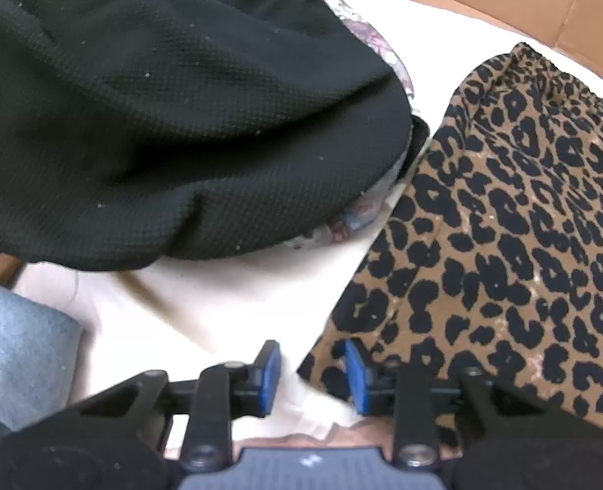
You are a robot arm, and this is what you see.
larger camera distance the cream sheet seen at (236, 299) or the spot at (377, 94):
the spot at (377, 94)
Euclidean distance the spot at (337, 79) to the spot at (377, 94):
3 cm
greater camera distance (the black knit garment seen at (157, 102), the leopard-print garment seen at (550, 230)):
the leopard-print garment
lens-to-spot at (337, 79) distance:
18 cm
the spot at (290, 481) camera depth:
5 cm
